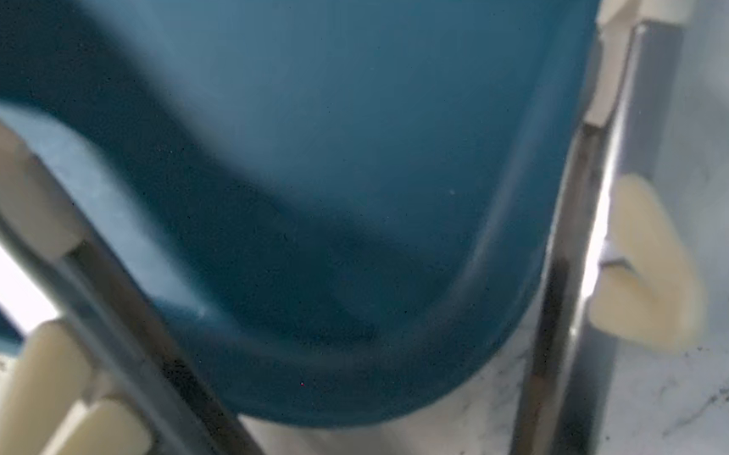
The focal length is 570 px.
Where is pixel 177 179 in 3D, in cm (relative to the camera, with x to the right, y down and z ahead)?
(-3.2, -0.8, 10.0)

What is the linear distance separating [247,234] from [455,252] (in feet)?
0.126

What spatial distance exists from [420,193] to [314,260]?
0.023m

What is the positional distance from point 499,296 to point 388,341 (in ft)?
0.075

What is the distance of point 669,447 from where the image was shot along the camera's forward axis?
5.04 inches

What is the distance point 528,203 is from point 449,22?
0.033 m

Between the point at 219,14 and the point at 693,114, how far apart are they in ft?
0.292

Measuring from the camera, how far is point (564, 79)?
0.099 metres

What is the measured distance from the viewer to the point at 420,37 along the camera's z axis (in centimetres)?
9.6

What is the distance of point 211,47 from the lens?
9.4 centimetres

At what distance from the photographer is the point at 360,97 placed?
0.098 m

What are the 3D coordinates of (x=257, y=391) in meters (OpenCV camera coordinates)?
(-0.018, 0.027, 0.103)

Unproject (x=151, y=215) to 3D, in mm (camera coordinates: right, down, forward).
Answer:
(-37, -2, 102)

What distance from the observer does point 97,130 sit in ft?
0.318

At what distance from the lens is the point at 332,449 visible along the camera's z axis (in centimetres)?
12.0

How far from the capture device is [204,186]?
0.101 m

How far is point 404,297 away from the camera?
10.9 centimetres

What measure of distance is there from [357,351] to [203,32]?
2.36 inches
